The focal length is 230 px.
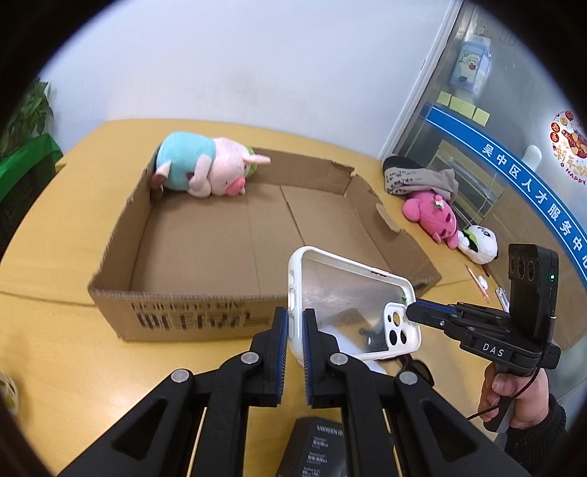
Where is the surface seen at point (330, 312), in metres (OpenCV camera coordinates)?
(0.024, 0.040, 0.149)

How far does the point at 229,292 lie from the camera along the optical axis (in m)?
0.263

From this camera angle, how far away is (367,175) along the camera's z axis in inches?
31.12

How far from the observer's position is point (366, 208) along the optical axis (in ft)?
1.556

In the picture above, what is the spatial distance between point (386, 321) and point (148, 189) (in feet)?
1.130

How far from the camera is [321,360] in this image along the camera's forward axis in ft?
0.256

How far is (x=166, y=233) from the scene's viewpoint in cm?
28.9

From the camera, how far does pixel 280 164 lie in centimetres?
45.8

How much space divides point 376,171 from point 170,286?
901mm

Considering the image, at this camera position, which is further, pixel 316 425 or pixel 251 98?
pixel 251 98

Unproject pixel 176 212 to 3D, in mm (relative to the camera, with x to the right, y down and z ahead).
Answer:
(-190, -67, 324)

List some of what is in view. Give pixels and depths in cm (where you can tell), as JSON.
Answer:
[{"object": "white-rimmed clear phone case", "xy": [352, 305]}, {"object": "white plush", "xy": [479, 244], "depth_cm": 58.0}, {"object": "pink pig plush", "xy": [209, 169], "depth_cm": 32.8}, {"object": "open cardboard box", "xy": [183, 297], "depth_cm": 15.4}, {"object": "black carton", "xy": [319, 448]}]

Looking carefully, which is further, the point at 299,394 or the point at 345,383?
the point at 299,394

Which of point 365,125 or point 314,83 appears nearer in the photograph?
point 314,83

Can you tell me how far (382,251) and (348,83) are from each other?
77.9 cm

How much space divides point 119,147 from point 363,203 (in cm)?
65.9

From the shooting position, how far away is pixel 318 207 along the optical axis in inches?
18.55

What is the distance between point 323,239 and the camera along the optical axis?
399 millimetres
